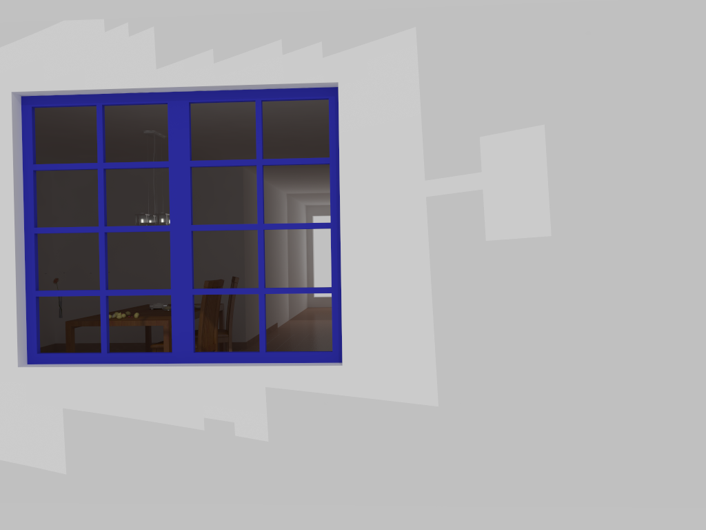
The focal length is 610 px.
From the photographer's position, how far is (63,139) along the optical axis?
6282 millimetres

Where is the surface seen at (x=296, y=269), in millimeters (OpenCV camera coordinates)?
(-1220, 97, 13280)

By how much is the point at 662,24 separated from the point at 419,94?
48.4 inches

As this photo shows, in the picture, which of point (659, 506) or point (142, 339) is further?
point (142, 339)

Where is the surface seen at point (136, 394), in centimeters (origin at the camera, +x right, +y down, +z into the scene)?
(-112, 67, 316)

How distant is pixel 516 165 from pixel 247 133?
368 cm

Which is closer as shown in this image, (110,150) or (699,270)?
(699,270)

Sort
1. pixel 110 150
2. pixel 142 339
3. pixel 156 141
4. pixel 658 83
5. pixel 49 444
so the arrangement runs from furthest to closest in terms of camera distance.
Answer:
1. pixel 142 339
2. pixel 110 150
3. pixel 156 141
4. pixel 49 444
5. pixel 658 83

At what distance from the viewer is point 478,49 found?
3040 mm

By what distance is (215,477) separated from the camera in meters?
3.15

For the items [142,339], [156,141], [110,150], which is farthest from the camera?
[142,339]

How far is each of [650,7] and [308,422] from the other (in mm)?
2663

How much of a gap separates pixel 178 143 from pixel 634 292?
8.00 ft

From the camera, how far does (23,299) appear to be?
3255 millimetres

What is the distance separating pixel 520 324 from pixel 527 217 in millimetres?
537

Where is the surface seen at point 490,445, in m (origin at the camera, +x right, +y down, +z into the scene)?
(0.69, 0.90, 3.07)

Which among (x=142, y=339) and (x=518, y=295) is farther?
(x=142, y=339)

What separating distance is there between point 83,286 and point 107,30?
240 inches

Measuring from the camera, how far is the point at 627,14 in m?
3.00

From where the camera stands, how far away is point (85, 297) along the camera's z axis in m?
8.51

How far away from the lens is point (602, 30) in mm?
3006

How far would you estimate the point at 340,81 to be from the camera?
3.08m

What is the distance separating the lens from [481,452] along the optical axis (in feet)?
10.1
